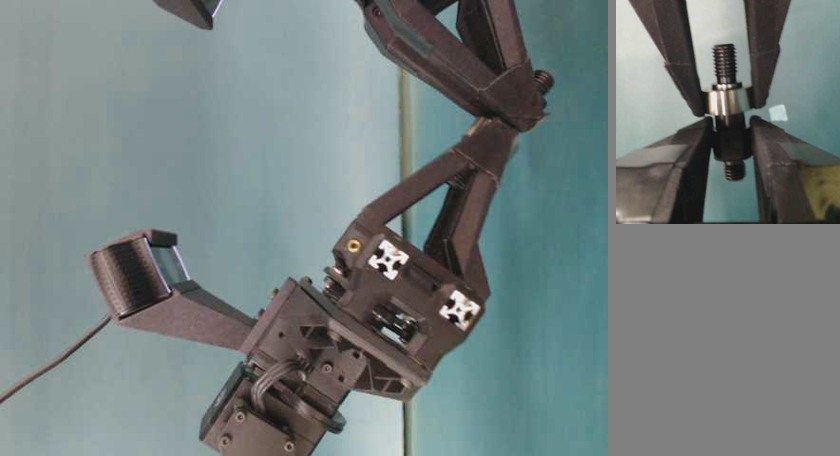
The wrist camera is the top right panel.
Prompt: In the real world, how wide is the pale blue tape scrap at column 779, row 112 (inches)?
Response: Probably around 0.5 in.

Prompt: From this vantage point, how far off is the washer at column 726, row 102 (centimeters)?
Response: It's roughly 14.1 cm from the lens.

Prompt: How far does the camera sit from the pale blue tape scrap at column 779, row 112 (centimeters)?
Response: 24.1 cm, roughly.

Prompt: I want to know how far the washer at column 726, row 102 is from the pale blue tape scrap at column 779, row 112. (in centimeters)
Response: Best guess: 10.6 cm.

